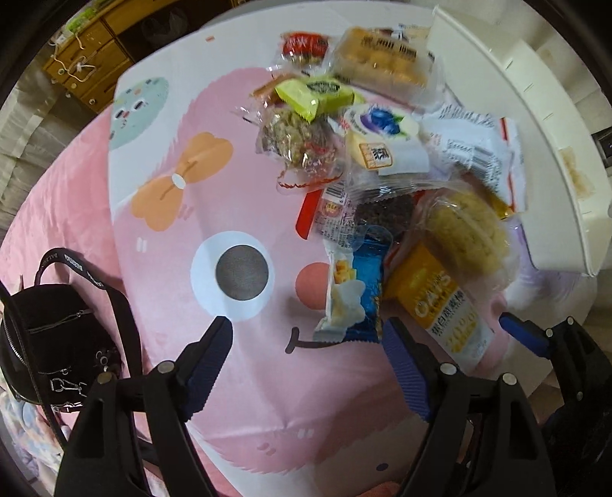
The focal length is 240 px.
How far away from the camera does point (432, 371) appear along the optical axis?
66mm

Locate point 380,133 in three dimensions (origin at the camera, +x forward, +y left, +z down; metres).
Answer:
(0.130, -0.048, -0.081)

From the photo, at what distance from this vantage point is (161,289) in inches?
6.84

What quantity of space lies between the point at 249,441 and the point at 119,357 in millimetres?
317

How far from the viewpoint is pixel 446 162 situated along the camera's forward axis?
139mm

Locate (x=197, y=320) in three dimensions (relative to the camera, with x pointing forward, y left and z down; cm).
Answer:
(17.2, 8.6, 5.0)

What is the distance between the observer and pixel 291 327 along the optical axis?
0.170 meters

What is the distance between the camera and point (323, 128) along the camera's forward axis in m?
0.154

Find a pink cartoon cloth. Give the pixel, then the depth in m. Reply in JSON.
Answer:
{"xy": [173, 229], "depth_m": 0.177}

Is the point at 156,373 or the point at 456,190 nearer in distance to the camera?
the point at 156,373

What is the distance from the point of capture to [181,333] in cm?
17.1

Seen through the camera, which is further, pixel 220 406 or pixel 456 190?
pixel 220 406

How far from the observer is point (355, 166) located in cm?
12.9

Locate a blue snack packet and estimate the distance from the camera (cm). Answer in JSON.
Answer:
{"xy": [356, 291], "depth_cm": 14.5}

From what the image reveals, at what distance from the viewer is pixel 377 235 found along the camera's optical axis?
155 millimetres

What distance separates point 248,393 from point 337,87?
0.884 feet

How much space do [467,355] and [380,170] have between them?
0.524 feet

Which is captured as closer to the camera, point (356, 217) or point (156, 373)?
point (156, 373)

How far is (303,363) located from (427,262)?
11.9 centimetres
